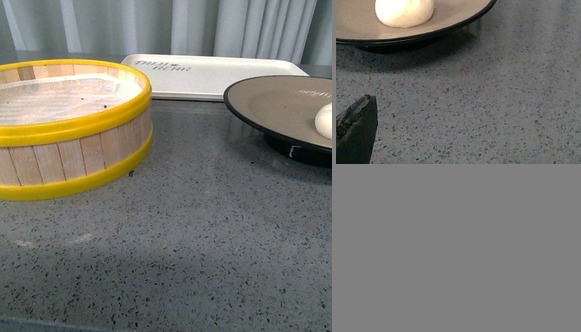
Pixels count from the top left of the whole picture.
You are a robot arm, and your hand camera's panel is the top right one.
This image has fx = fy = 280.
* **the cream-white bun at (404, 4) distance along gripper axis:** 17.6 centimeters
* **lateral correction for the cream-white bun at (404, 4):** left
